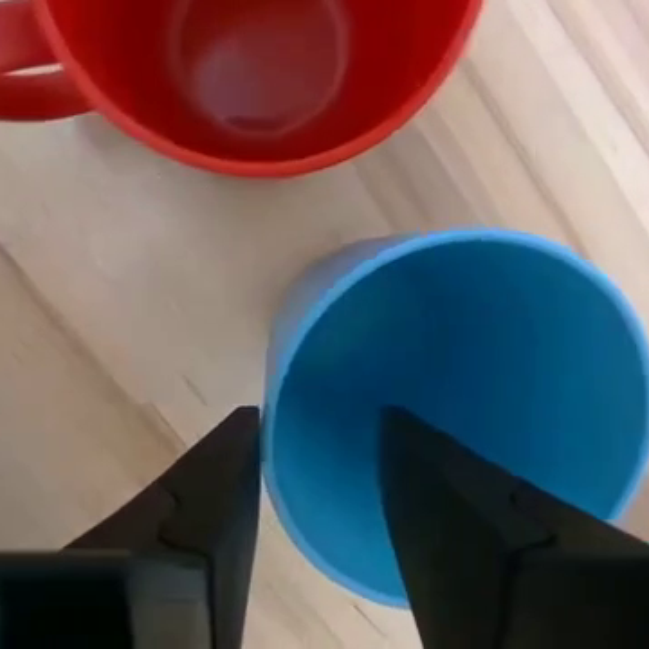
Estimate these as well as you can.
Prompt: Along the gripper's pointing direction, would the red mug near (238, 73) lie beyond a 0.07 m advance?
Response: Yes

Prompt: the move, not forward, that aims the claw at the red mug near (238, 73)?
Response: Needs 0.022 m to the left and 0.067 m up to point at the red mug near (238, 73).

Prompt: Depth to the blue cup near (466, 406), please.
Response: Maybe 0.169 m.

